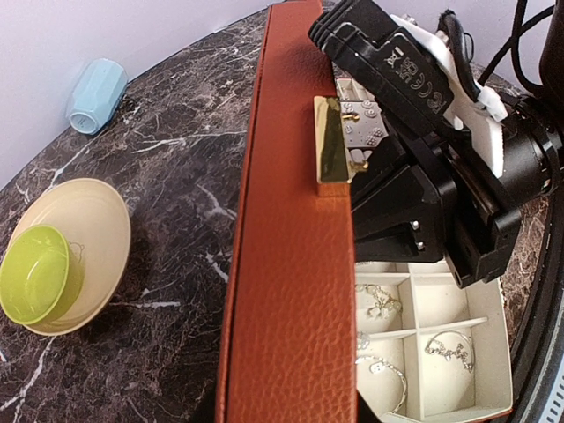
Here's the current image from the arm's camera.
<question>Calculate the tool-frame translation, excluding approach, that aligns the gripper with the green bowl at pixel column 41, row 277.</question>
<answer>27.7 centimeters to the left / 9.5 centimeters down</answer>
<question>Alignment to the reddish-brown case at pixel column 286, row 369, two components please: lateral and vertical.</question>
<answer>0.0 centimeters to the right / 3.4 centimeters up</answer>
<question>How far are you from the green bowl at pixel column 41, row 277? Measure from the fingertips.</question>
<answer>33.3 centimeters</answer>
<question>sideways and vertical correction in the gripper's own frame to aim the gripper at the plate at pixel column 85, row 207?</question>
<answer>24.3 centimeters to the left / 4.1 centimeters down</answer>
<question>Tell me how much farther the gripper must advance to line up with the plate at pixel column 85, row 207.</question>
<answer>24.1 centimeters</answer>
